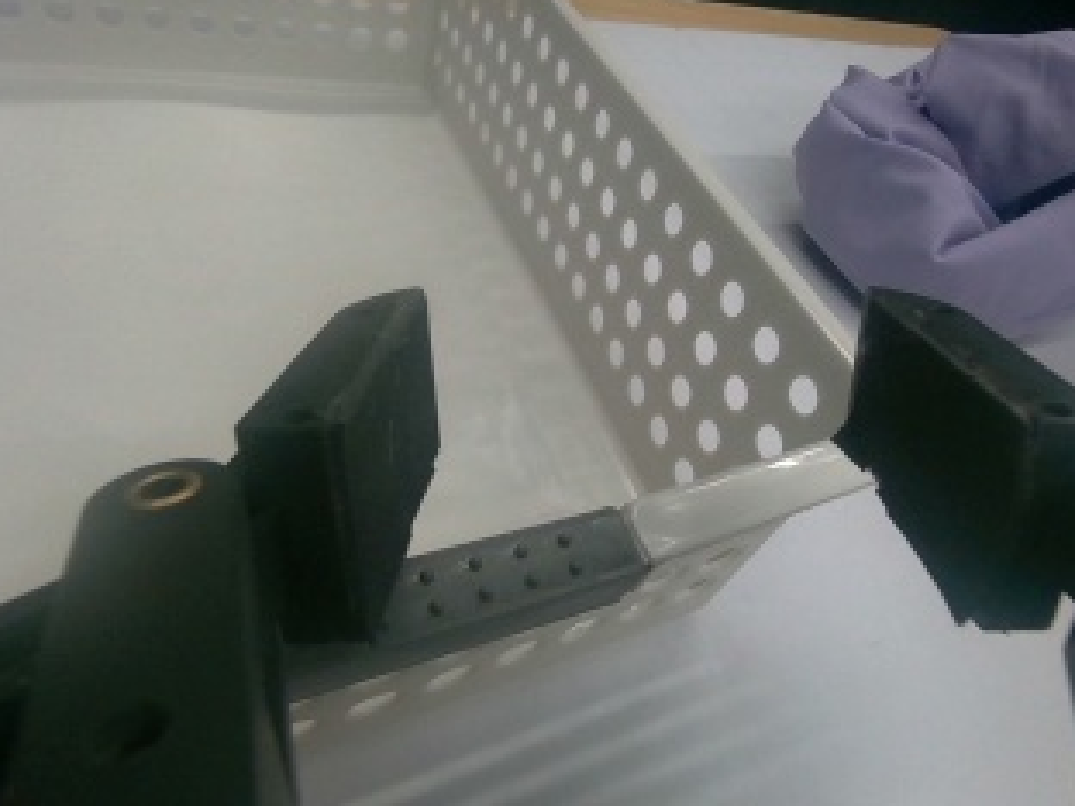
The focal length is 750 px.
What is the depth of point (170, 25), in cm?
28.1
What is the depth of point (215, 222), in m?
0.246
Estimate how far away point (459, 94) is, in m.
0.302
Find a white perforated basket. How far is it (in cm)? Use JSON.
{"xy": [198, 160], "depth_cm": 26.4}
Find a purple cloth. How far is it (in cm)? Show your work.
Pixel: (994, 198)
Edges: (944, 45), (1043, 324)
Apparent span = sqrt((1043 - 944)^2 + (324 - 45)^2) = 296 px
Actual span: about 11.7 cm
Distance from the camera = focal length * actual span / apparent span = 750 * 11.7 / 296 = 29.6 cm
